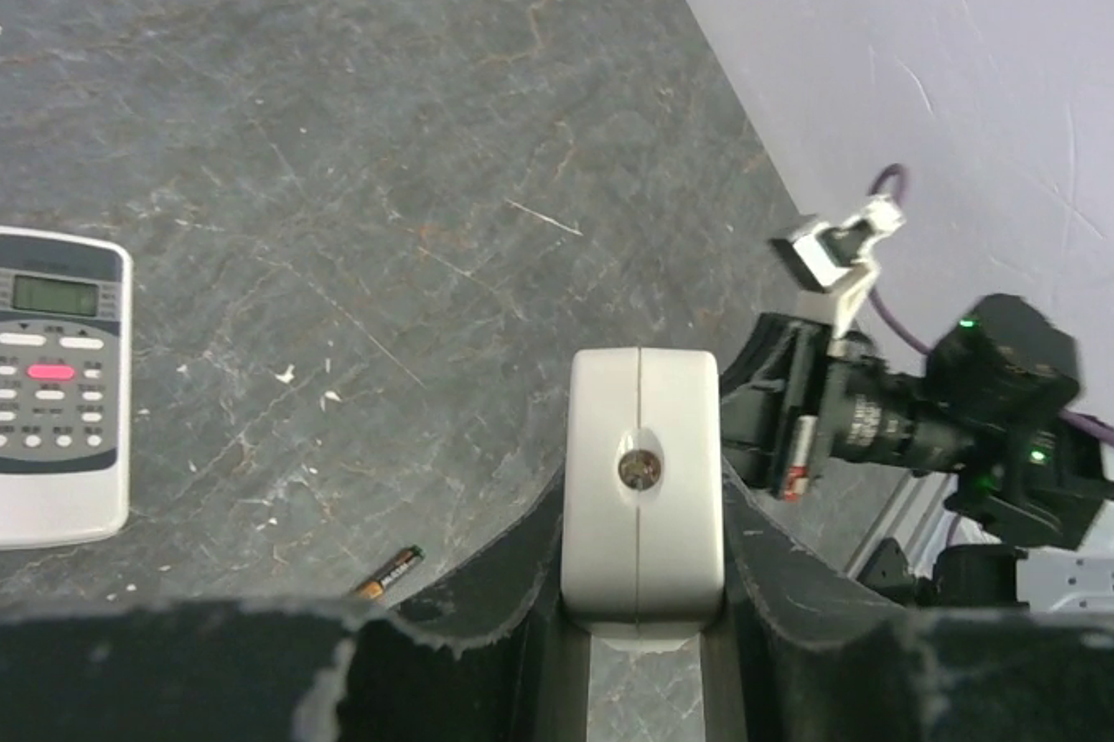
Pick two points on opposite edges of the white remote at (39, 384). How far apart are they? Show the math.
Physical span ≈ 13.3 cm
Endpoints: (36, 546), (42, 231)
Span in the image = sqrt((42 - 36)^2 + (546 - 231)^2) = 315 px
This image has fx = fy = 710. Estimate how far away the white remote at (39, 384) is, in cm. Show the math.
Depth = focal length * physical span / span in the image = 710 * 13.3 / 315 = 30.0 cm
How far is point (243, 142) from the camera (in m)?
0.393
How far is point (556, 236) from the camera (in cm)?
53.7
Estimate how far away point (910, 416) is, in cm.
41.1
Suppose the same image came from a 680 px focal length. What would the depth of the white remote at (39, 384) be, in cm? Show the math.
Depth = focal length * physical span / span in the image = 680 * 13.3 / 315 = 28.7 cm
